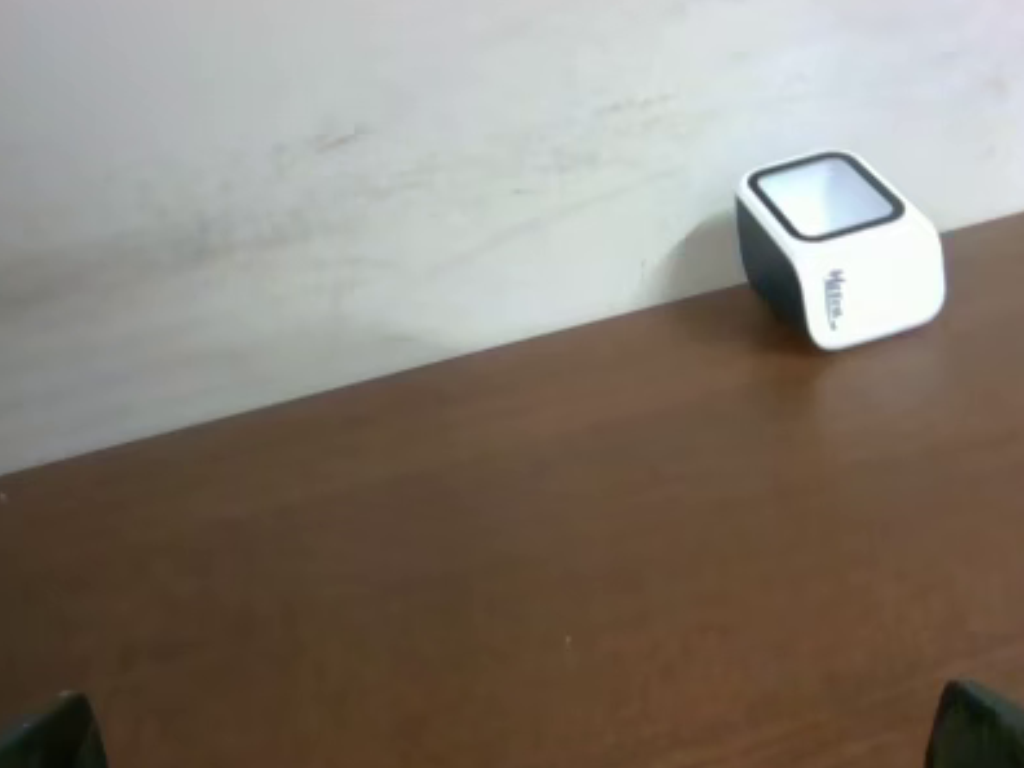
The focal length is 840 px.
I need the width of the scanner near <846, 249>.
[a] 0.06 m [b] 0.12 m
[b] 0.12 m

